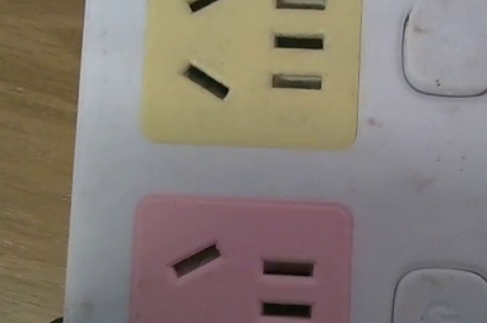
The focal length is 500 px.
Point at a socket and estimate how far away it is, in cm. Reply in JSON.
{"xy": [255, 15], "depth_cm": 7.4}
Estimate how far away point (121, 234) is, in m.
0.073
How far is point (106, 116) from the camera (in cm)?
7.4
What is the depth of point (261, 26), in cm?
7.4
